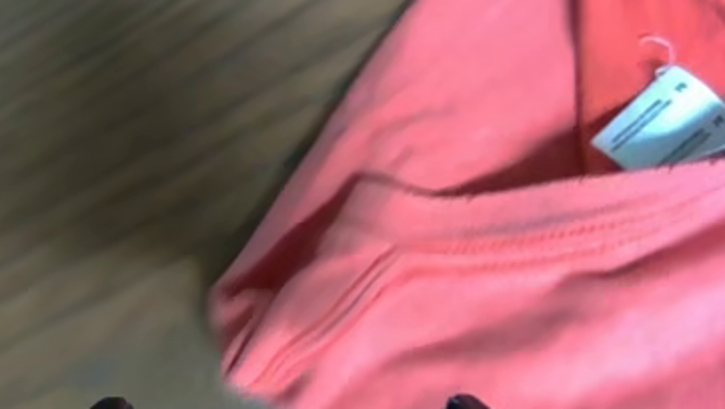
[request] 10cm: is the spot at pixel (693, 183) farther than that from the camera?
a. No
b. Yes
[reply] b.
[request] What depth does the camera see the spot at pixel (175, 1) at?
a. 42.7cm
b. 21.2cm
c. 86.0cm
d. 173.1cm
[reply] b.
[request] Depth of the spot at pixel (603, 153) from the viewer?
a. 20.3cm
b. 31.9cm
[reply] a.
